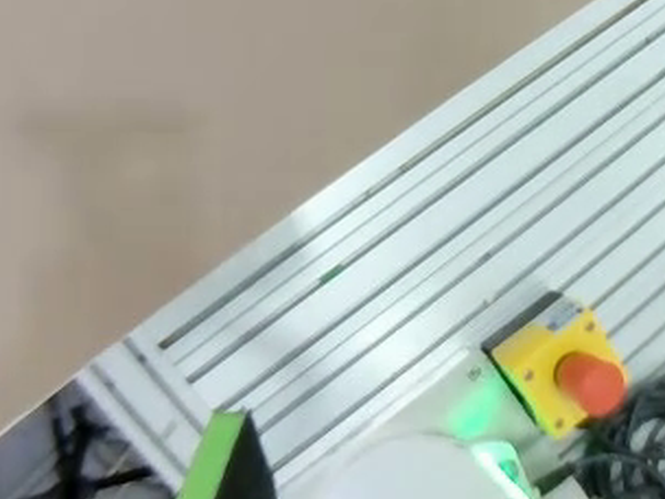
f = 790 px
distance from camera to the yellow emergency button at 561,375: 20.9 in
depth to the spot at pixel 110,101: 14.6 in
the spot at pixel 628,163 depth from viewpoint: 23.3 in
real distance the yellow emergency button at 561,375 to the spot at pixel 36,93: 15.0 in
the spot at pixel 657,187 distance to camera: 23.7 in
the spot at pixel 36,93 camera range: 14.2 in
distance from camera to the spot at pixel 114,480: 47.5 in
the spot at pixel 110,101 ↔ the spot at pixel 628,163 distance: 16.0 in
